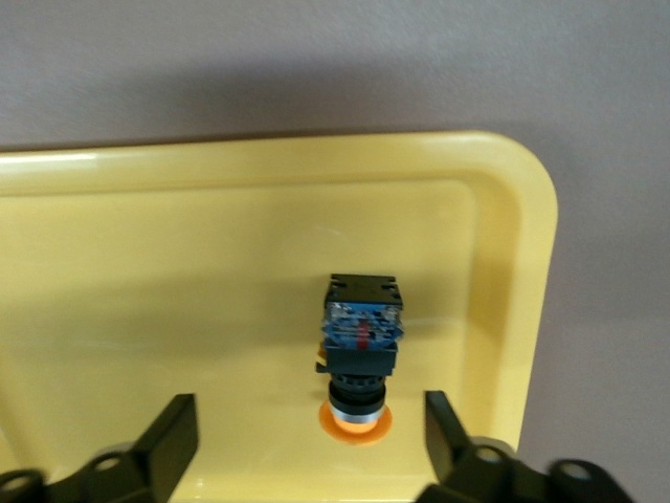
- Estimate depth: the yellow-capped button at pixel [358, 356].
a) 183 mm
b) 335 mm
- a) 183 mm
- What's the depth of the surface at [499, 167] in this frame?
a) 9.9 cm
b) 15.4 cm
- b) 15.4 cm
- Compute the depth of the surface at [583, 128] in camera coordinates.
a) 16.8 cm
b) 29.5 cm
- a) 16.8 cm
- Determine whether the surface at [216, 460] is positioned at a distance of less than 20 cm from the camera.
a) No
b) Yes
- a) No
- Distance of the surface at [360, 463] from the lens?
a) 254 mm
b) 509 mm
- a) 254 mm
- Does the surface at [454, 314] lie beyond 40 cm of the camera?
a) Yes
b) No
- b) No
